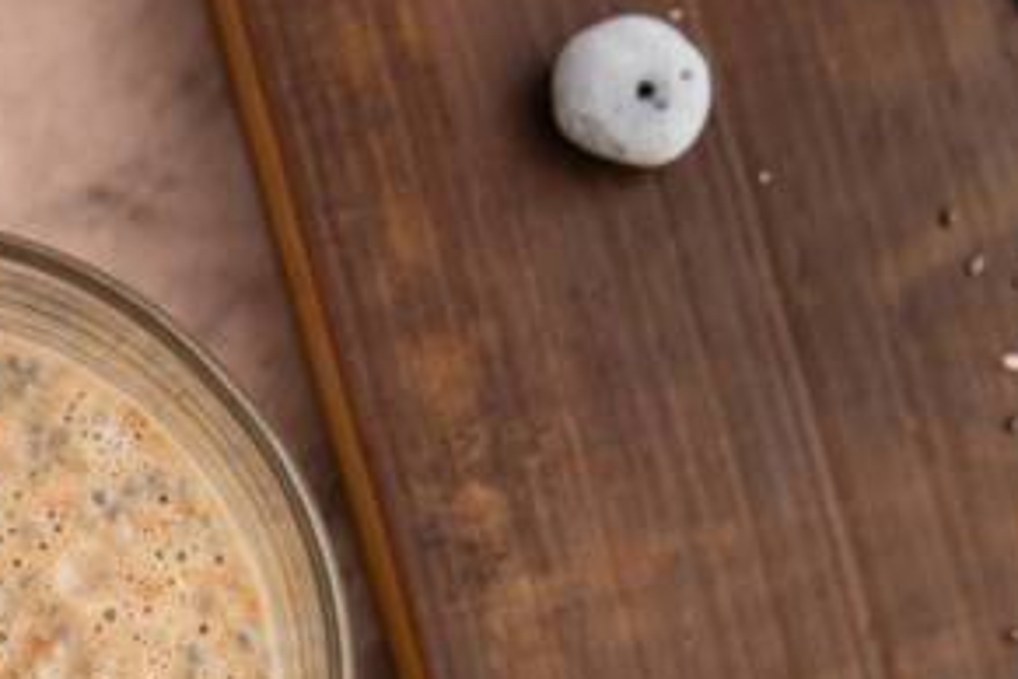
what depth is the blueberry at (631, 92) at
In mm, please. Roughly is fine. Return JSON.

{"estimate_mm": 375}

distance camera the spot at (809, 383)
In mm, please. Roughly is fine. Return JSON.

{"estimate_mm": 384}

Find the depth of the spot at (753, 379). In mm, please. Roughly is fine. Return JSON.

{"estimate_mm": 383}

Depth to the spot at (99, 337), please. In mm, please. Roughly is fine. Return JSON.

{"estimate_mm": 363}

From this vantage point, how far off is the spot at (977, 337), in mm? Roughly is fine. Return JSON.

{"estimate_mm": 386}

